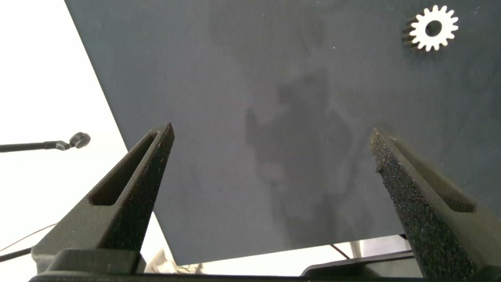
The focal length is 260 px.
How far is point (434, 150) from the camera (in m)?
0.301
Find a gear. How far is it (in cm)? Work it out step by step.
Position in the image: (435, 19)
Opposite edges: (418, 14), (446, 40)
Span in the image = sqrt((446 - 418)^2 + (40 - 14)^2) = 38 px
True span ≈ 3.8 cm
Depth = focal length * true span / span in the image = 260 * 3.8 / 38 = 26.0 cm
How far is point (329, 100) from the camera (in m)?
0.309
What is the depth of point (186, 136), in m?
0.356
